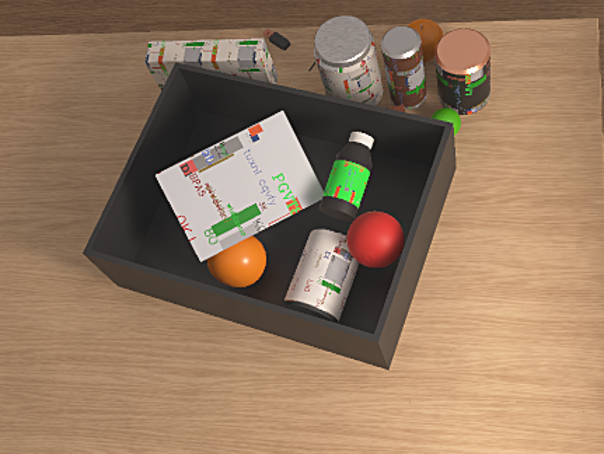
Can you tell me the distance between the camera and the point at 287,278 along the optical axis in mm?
1193

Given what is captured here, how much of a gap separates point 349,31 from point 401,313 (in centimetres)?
38.3

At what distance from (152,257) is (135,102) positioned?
0.877 feet

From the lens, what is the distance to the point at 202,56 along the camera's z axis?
4.128ft

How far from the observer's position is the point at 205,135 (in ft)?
4.309

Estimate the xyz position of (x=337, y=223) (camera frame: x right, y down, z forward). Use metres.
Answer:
(0.048, -0.005, 1.212)

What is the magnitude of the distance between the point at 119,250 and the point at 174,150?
17.2 cm

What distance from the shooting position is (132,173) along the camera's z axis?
1.184 m

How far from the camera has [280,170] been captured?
44.27 inches

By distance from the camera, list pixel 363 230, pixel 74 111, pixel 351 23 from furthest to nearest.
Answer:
pixel 74 111
pixel 351 23
pixel 363 230

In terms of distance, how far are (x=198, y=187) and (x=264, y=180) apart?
0.084 meters

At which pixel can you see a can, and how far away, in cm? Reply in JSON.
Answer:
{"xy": [463, 70], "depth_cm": 115.0}

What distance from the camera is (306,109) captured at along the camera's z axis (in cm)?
120.4

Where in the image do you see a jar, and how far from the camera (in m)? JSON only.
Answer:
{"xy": [348, 60], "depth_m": 1.162}

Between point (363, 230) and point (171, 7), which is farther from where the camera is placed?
point (171, 7)

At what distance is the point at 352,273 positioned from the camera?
44.45 inches

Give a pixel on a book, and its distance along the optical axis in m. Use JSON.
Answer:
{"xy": [240, 185], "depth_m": 1.120}

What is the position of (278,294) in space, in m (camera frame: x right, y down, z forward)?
(-0.032, 0.091, 1.185)

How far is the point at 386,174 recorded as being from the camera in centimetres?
122.9
